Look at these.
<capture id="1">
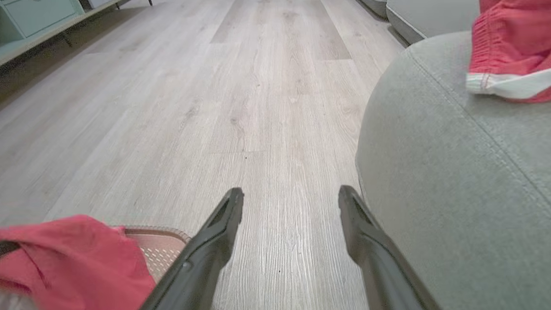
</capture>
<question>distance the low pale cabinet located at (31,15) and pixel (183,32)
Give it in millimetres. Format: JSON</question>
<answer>{"estimate_mm": 754}</answer>
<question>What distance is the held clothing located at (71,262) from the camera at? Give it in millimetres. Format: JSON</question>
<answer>{"estimate_mm": 259}</answer>
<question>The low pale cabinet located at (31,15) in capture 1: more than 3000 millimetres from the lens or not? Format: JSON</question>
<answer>{"estimate": false}</answer>
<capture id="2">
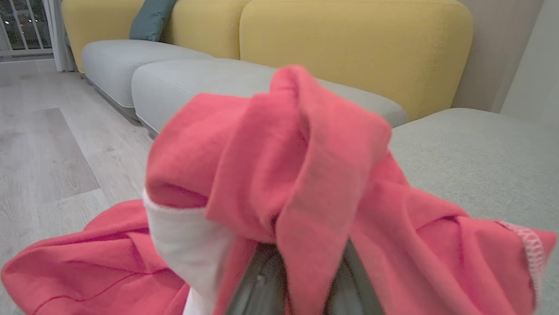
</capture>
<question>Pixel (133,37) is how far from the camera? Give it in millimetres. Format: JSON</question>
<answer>{"estimate_mm": 2340}</answer>
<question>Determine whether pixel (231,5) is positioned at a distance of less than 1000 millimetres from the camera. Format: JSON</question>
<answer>{"estimate": false}</answer>
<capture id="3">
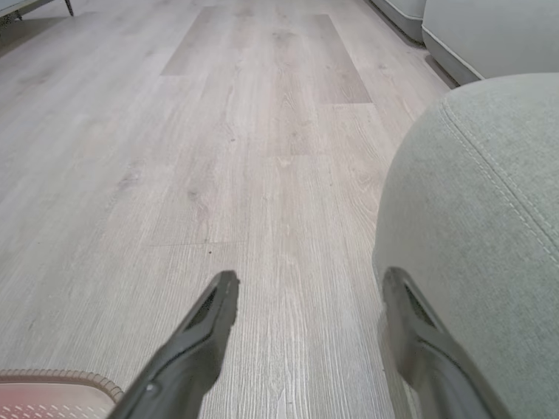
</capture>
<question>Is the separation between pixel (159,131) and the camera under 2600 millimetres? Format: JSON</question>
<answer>{"estimate": true}</answer>
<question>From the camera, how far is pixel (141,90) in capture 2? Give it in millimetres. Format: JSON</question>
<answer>{"estimate_mm": 1248}</answer>
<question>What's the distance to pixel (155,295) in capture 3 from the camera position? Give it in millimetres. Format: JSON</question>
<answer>{"estimate_mm": 624}</answer>
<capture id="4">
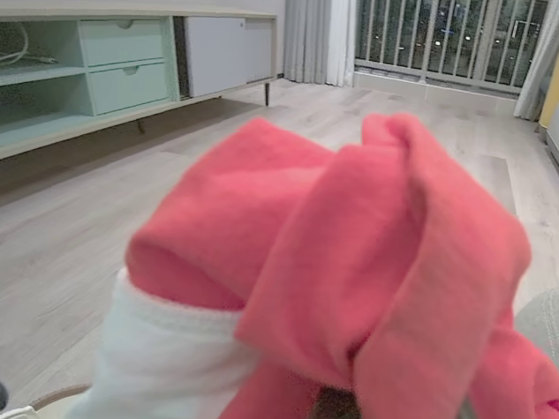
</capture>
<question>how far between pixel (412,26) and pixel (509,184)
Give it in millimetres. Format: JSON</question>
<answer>{"estimate_mm": 2720}</answer>
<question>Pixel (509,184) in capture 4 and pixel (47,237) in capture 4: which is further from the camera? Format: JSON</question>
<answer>{"estimate": "pixel (509,184) in capture 4"}</answer>
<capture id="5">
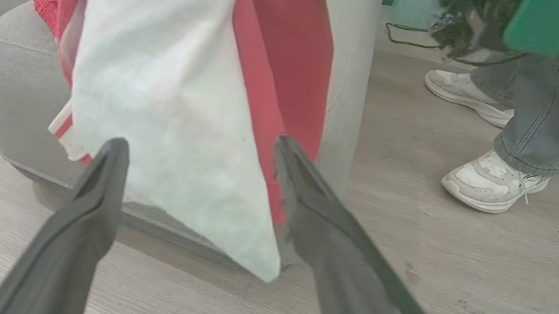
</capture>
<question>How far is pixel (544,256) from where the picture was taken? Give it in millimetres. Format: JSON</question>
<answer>{"estimate_mm": 798}</answer>
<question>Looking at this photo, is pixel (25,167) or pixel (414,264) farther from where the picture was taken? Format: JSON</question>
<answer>{"estimate": "pixel (414,264)"}</answer>
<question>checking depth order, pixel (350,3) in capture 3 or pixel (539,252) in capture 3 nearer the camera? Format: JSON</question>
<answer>{"estimate": "pixel (539,252) in capture 3"}</answer>
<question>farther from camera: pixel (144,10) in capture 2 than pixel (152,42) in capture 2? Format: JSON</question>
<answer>{"estimate": true}</answer>
